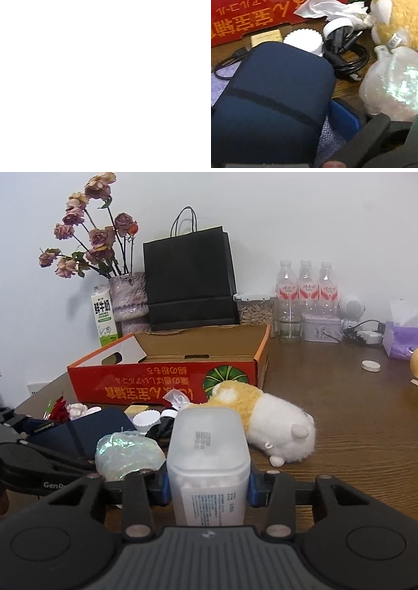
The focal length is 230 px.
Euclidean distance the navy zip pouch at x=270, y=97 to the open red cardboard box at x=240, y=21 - 13.3 cm
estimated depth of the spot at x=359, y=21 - 21.1 cm
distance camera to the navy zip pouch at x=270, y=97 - 14.0 cm
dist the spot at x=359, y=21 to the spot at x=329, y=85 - 8.0 cm
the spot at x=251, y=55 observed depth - 16.6 cm
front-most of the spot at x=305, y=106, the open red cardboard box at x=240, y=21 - the spot at x=305, y=106
